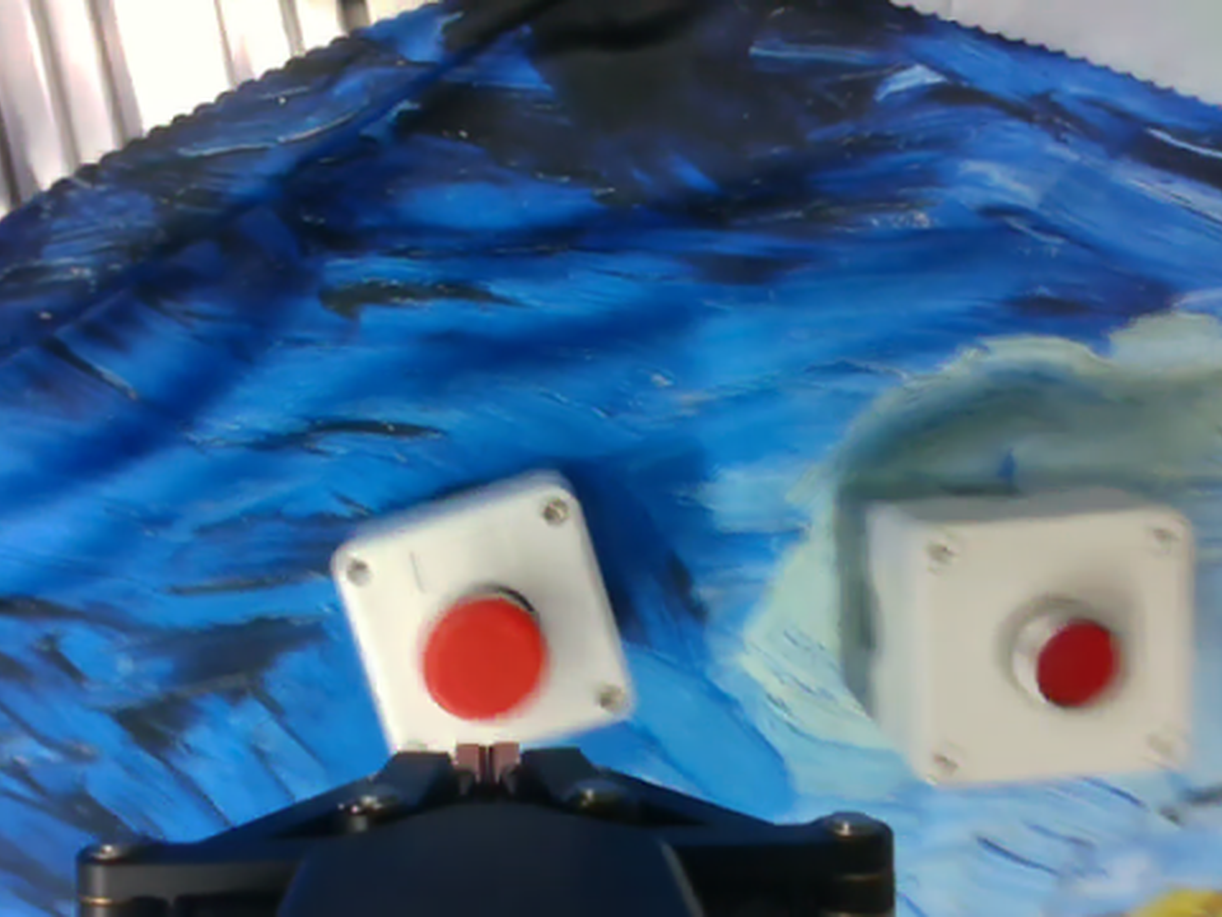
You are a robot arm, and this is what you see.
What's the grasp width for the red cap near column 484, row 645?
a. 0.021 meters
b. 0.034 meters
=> b
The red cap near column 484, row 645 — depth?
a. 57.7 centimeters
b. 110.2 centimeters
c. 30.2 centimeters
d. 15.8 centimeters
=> c
